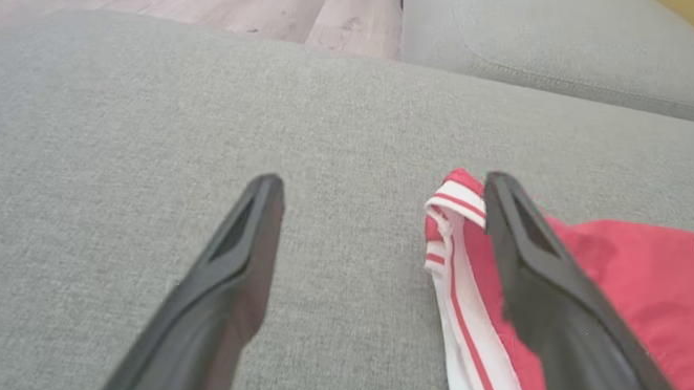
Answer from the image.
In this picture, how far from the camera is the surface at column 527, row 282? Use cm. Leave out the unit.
8.1
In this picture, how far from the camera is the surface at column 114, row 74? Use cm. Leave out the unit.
37.0
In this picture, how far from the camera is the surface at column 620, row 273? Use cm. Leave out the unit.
23.2
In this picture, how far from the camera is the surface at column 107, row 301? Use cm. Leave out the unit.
22.3
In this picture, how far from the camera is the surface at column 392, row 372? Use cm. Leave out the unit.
21.7
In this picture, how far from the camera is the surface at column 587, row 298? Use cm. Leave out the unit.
7.4
